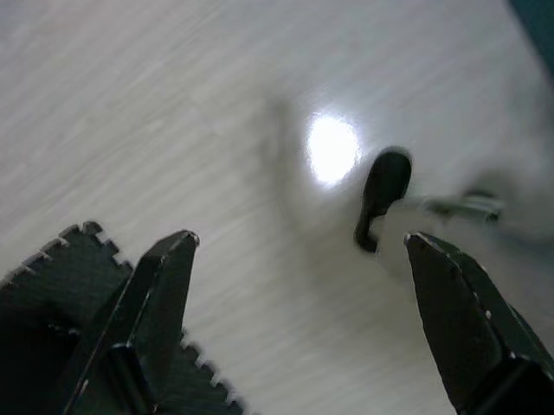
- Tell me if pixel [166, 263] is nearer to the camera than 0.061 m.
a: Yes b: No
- b
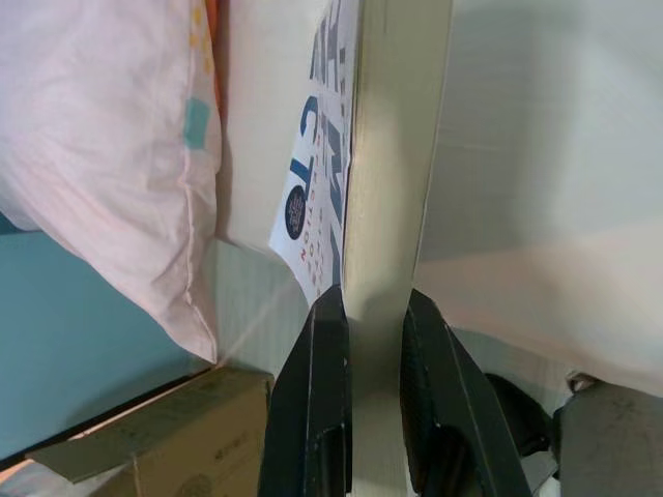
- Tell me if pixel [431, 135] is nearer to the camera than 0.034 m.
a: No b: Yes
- a
